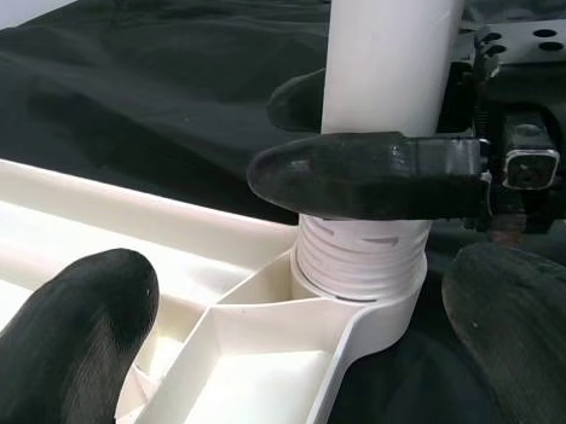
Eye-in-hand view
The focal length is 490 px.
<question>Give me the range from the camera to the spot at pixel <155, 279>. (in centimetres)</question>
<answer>Roughly 9.9 cm.</answer>
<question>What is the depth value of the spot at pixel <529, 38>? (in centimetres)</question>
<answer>Roughly 14.6 cm.</answer>
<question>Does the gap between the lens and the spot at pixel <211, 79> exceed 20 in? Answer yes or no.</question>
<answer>No.</answer>
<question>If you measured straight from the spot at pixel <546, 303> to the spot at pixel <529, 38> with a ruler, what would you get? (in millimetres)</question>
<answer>Roughly 103 mm.</answer>
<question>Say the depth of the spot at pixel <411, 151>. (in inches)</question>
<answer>Roughly 5.1 in.</answer>
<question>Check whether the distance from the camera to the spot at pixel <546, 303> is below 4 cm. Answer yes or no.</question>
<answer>No.</answer>
